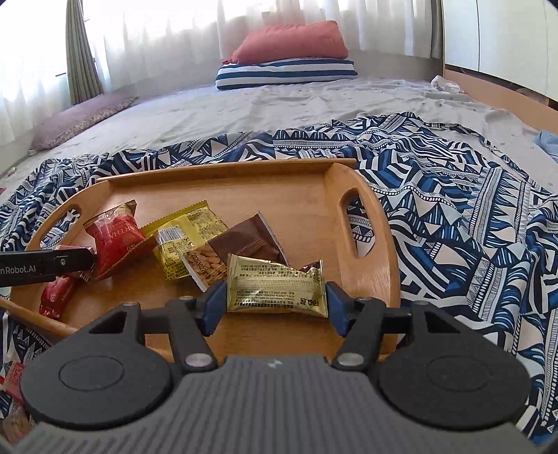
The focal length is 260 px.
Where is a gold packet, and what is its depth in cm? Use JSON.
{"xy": [258, 286], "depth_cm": 14.3}
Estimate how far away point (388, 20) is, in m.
1.049
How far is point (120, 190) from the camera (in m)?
0.324
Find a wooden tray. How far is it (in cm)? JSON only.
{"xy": [303, 197], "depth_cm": 26.9}
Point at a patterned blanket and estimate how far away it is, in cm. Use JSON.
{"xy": [473, 226], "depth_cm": 21.1}
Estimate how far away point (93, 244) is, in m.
0.234
